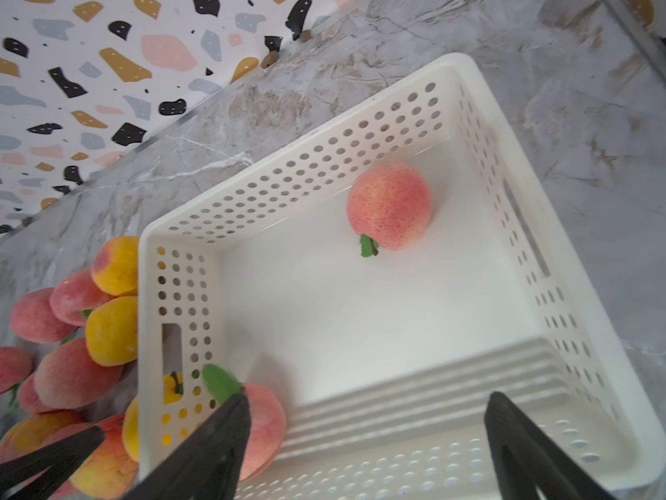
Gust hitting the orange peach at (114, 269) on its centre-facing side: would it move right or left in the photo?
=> left
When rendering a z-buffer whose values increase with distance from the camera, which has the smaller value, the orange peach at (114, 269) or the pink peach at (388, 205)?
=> the pink peach
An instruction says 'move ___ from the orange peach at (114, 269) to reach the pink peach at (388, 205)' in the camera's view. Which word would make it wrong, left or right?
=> left
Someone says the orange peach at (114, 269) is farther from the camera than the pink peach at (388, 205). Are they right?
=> yes
